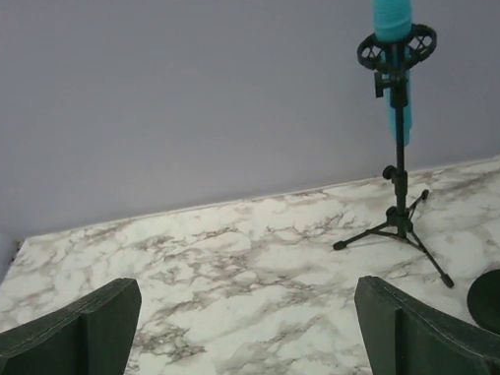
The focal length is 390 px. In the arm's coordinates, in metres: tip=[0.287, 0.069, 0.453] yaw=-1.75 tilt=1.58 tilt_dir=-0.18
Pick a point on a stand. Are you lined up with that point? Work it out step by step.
Stand: at (409, 51)
Where the gripper would land if lowered vertically: below the picture
Error right in the picture ≈ 0.156 m
Error up in the picture ≈ 0.384 m
Picture right, in the arm's axes = (cos(yaw), sin(yaw)) = (cos(-1.75), sin(-1.75)) = (-0.178, -0.984)
Picture up, in the arm's axes = (-sin(yaw), cos(yaw)) = (0.984, -0.178)
Move = error right * picture right + error up * picture up = 0.156 * (-0.178, -0.984) + 0.384 * (0.984, -0.178) = (0.350, -0.222) m
Goal = tip + move = (0.287, 0.069) + (0.350, -0.222) = (0.637, -0.153) m
Distance to move = sqrt(0.350^2 + (-0.222)^2) = 0.414 m
Lined up (within 0.02 m)? 0.414 >= 0.02, so no
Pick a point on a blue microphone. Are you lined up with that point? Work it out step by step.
Blue microphone: at (401, 22)
Where the gripper would land if lowered vertically: below the picture
Error right in the picture ≈ 0.149 m
Error up in the picture ≈ 0.396 m
Picture right, in the arm's axes = (cos(yaw), sin(yaw)) = (cos(-1.75), sin(-1.75)) = (-0.178, -0.984)
Picture up, in the arm's axes = (-sin(yaw), cos(yaw)) = (0.984, -0.178)
Move = error right * picture right + error up * picture up = 0.149 * (-0.178, -0.984) + 0.396 * (0.984, -0.178) = (0.363, -0.217) m
Goal = tip + move = (0.287, 0.069) + (0.363, -0.217) = (0.650, -0.148) m
Distance to move = sqrt(0.363^2 + (-0.217)^2) = 0.423 m
Lined up (within 0.02 m)? 0.423 >= 0.02, so no
